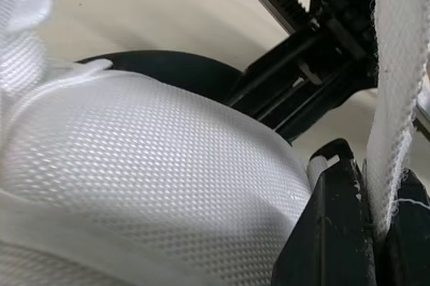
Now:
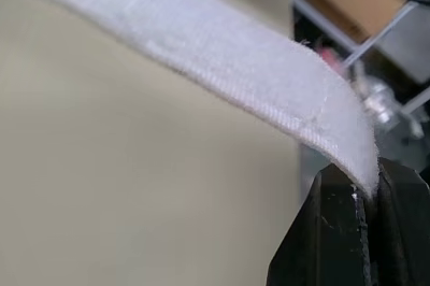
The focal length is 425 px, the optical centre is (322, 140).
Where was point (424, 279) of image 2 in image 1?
on the gripper
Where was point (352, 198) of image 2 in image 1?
on the gripper
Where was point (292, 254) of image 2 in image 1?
on the gripper
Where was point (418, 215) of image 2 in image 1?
on the gripper
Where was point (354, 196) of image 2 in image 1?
on the gripper
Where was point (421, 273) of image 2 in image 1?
on the gripper
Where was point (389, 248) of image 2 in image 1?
on the gripper
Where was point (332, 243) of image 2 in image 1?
on the gripper
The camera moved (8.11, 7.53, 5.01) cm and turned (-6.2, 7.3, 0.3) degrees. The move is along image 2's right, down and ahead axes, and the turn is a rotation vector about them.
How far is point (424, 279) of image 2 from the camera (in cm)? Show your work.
In image 1: it moves with the camera, so can't triangulate
Depth ~ 6.0 cm
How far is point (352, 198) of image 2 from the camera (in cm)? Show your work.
In image 1: it moves with the camera, so can't triangulate
Depth ~ 7.3 cm
